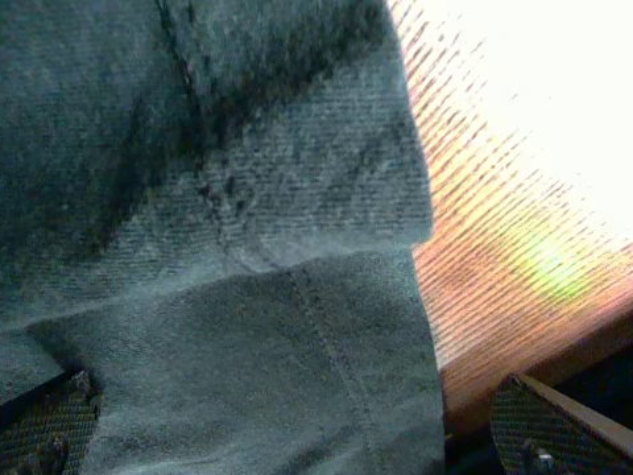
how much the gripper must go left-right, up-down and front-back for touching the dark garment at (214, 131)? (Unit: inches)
0.4 in to the left, then 2.4 in up, then 0.6 in back.

